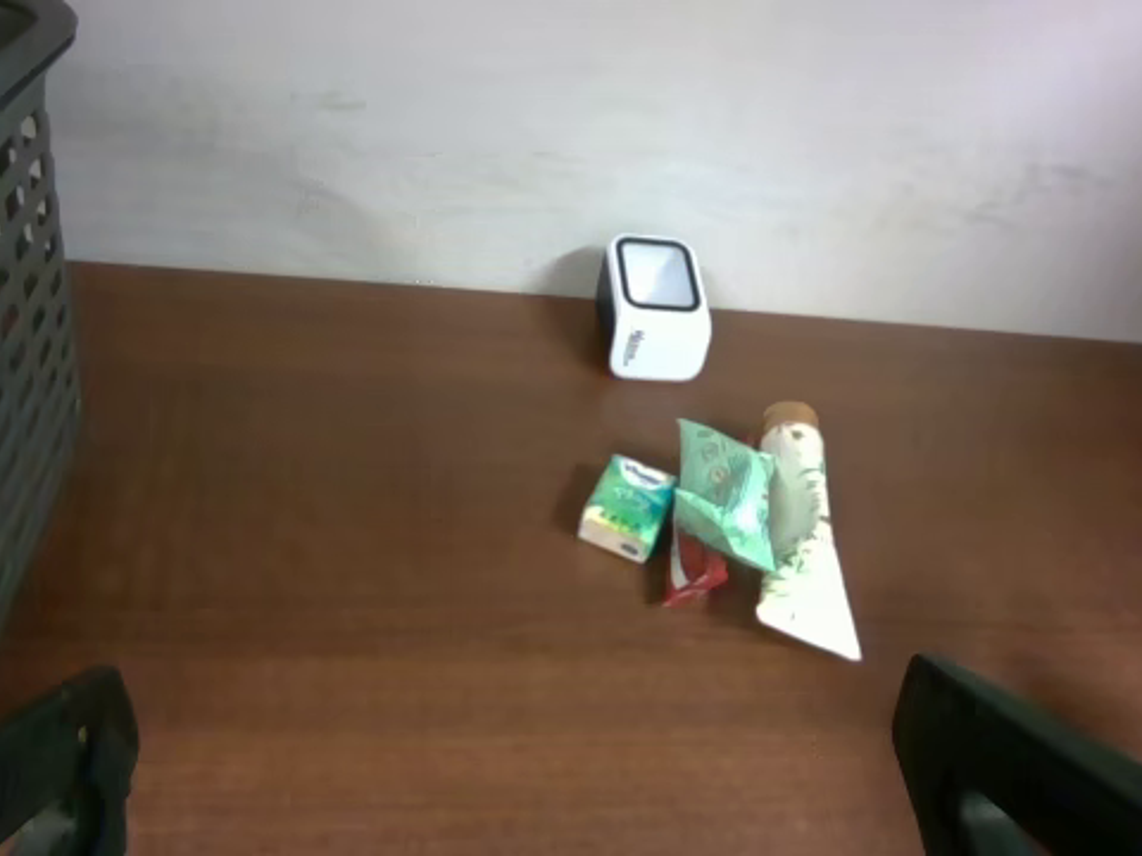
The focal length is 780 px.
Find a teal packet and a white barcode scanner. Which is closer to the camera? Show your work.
Teal packet: pixel (722, 514), depth ≈ 50.5 cm
White barcode scanner: pixel (653, 307), depth ≈ 69.1 cm
Depths: 50.5 < 69.1
Closer to the camera: teal packet
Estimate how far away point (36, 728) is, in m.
0.08
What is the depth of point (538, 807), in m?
0.41
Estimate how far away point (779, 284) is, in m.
0.83
